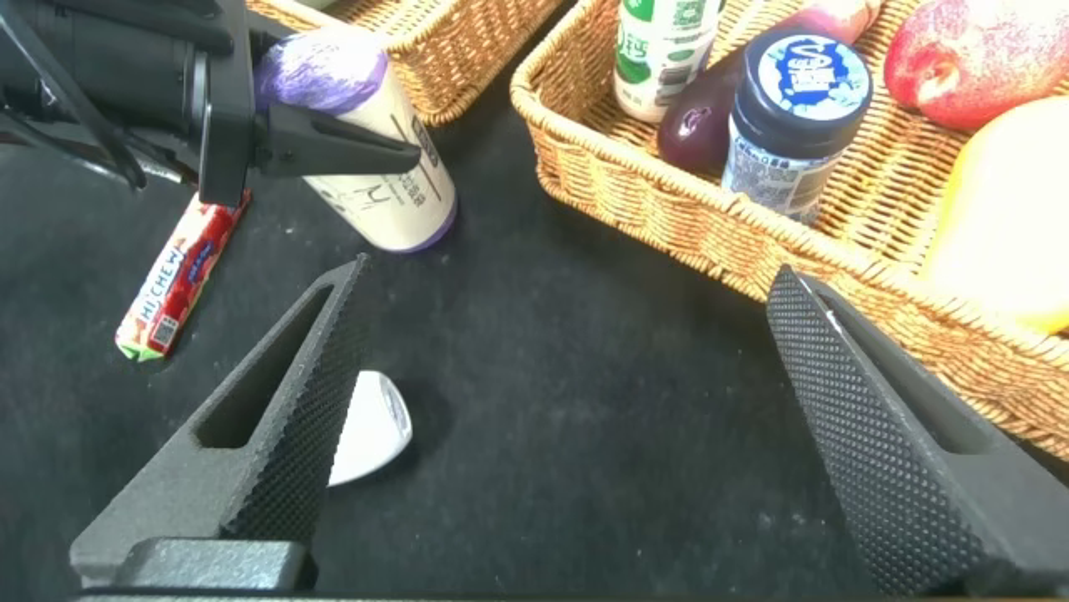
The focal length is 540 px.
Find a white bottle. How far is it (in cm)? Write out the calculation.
Pixel: (665, 34)
Endpoints: (615, 61), (707, 61)
Apparent size = 707 - 615 = 92 px
Physical size ≈ 4.7 cm
Depth = focal length × physical size / apparent size = 540 × 4.7 / 92 = 27.6 cm
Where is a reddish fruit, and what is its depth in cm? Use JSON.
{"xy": [977, 56], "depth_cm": 23.7}
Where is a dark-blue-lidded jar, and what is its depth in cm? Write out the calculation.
Pixel: (804, 97)
Endpoints: (736, 97), (849, 142)
Apparent size = √((849 - 736)² + (142 - 97)²) = 122 px
Physical size ≈ 4.6 cm
Depth = focal length × physical size / apparent size = 540 × 4.6 / 122 = 20.4 cm
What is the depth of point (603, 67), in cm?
32.2
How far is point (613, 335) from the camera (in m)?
0.276
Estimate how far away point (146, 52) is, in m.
0.198
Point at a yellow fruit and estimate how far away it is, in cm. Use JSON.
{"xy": [996, 265], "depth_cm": 20.3}
